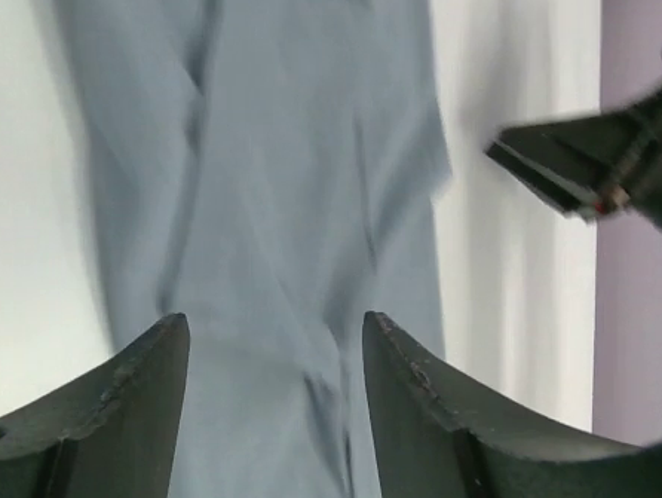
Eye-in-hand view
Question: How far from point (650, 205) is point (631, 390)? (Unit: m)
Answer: 0.433 meters

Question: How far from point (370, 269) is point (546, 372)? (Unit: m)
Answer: 0.351 meters

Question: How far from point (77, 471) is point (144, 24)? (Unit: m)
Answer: 0.204 meters

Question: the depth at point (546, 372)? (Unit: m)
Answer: 0.620 meters

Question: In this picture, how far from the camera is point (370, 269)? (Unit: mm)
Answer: 355 millimeters

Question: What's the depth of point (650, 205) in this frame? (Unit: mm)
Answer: 417 millimeters

